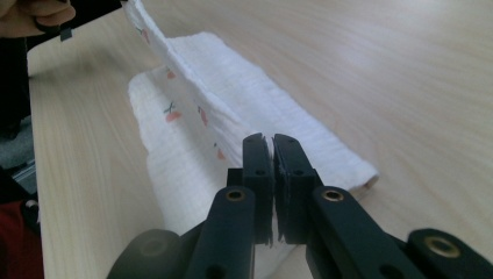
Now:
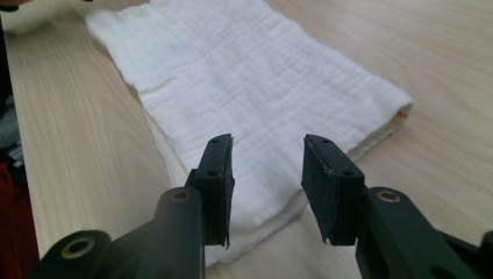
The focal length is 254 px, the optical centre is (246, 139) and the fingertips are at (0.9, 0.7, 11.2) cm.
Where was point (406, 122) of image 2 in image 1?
[371, 197]
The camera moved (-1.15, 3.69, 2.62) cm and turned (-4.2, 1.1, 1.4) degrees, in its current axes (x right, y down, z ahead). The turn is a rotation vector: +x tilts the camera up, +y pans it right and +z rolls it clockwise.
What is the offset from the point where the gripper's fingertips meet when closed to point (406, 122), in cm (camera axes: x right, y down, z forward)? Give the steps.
In image 1: (371, 197)
Lens distortion: small
Without the rotation = (371, 197) rotated by (4.2, -1.1, -1.4) degrees = (365, 174)
Shift in y = 174 - 122 = 52 px
Pixels from centre = 174 - 139 = 35 px
Depth = (focal length × move down - pixels from centre × move ahead) / shift = (254 × 3.69 - 35 × 2.62) / 52 = (937.26 - 91.7) / 52 = 845.56 / 52 = 16.3 cm
Right of the camera = (x - centre x) × depth / focal length = (406 - 246) × 16.3 / 254 = 10.3 cm
Down from the camera = (y - centre y) × depth / focal length = (122 - 139) × 16.3 / 254 = -1.1 cm
From the fingertips = (right, down, depth) - fingertips = (10.3, -1.1, 16.3) - (0.9, 0.7, 11.2) = (9.4, -1.8, 5.1) cm
Would the fingertips close on that exact spot? no
